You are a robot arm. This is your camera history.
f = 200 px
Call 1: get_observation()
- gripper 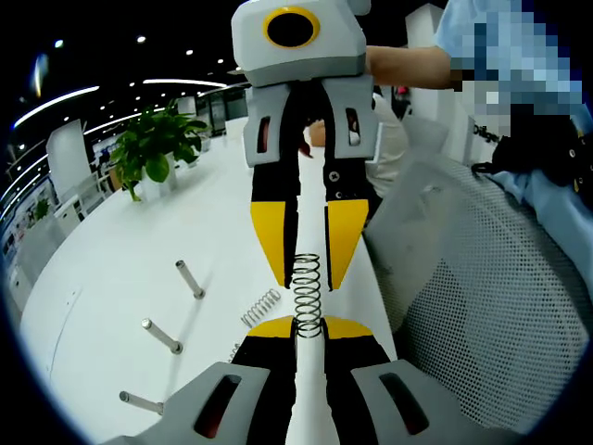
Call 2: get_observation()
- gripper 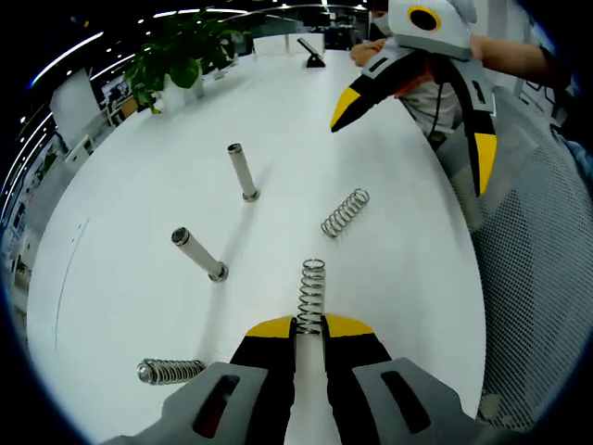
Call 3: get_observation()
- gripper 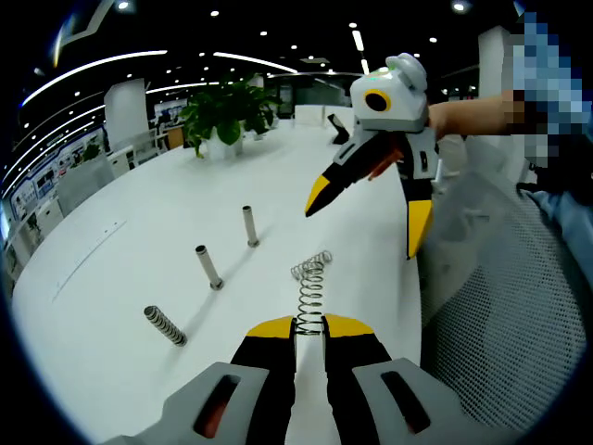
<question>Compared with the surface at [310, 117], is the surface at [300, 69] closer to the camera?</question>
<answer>no</answer>
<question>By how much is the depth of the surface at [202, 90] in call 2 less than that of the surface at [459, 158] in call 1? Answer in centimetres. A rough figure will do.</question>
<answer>81 centimetres</answer>
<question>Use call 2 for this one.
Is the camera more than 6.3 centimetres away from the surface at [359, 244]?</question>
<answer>yes</answer>
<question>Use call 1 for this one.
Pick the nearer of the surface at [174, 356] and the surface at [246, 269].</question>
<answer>the surface at [174, 356]</answer>
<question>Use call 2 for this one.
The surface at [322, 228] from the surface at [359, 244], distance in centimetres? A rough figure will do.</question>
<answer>3 centimetres</answer>
